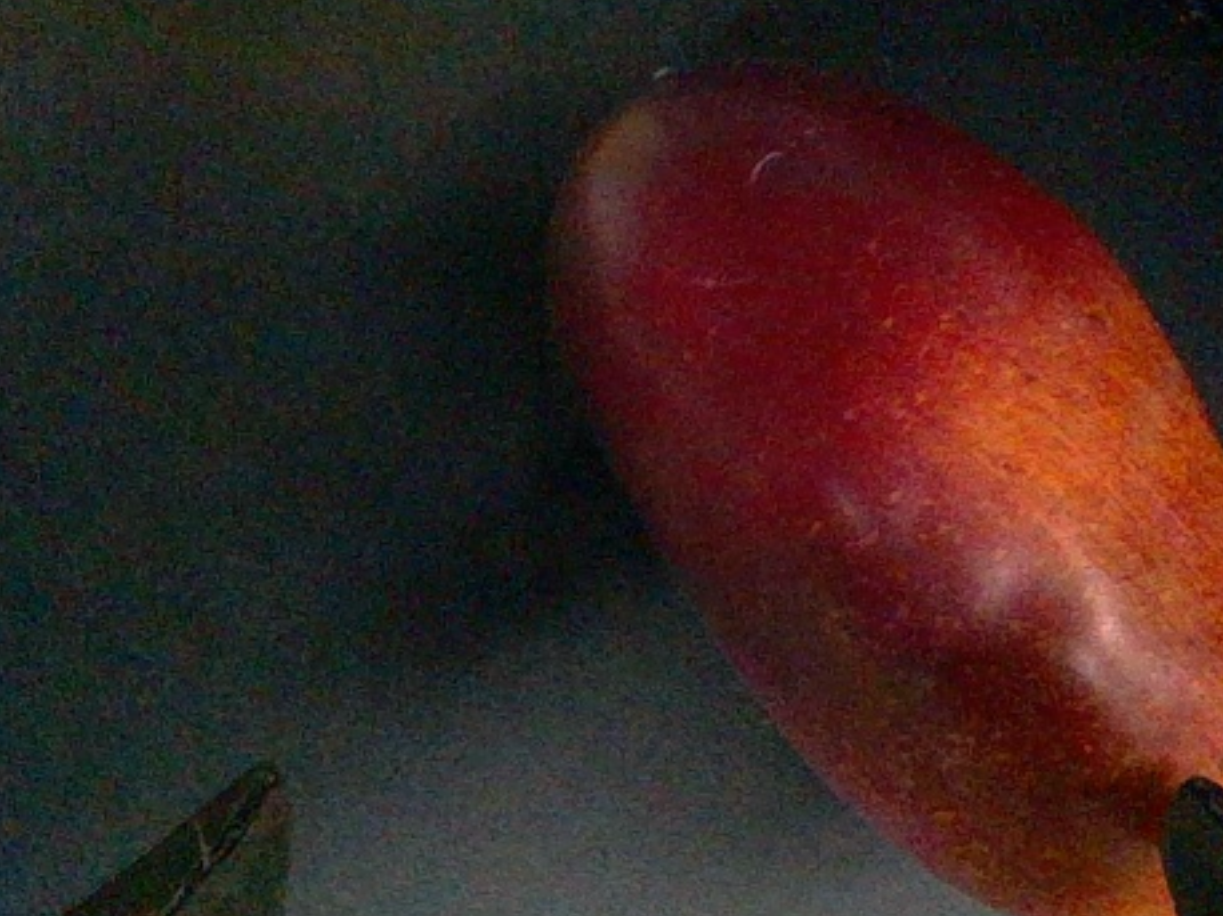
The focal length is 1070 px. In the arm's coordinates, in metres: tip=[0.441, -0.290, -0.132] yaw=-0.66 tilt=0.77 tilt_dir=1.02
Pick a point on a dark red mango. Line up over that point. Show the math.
Dark red mango: at (930, 490)
Where the gripper would land: (730, 815)
Offset right in the picture ≈ 0.019 m
Offset up in the picture ≈ 0.029 m
Picture right, in the arm's axes = (cos(yaw), sin(yaw)) = (cos(-0.66), sin(-0.66)) = (0.790, -0.613)
Picture up, in the arm's axes = (-sin(yaw), cos(yaw)) = (0.613, 0.790)
Move = offset right × picture right + offset up × picture up = 0.019 × (0.790, -0.613) + 0.029 × (0.613, 0.790) = (0.033, 0.011) m
Goal = tip + move = (0.441, -0.290) + (0.033, 0.011) = (0.474, -0.279) m
Distance to move = √(0.033² + 0.011²) = 0.035 m
Lined up before moving (within 0.02 m)? 0.035 ≥ 0.02, so no
